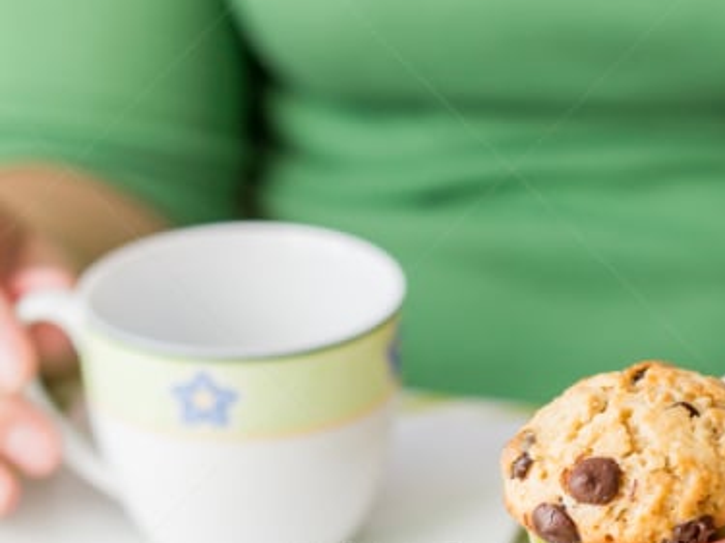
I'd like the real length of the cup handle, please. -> approx. 2.2 inches
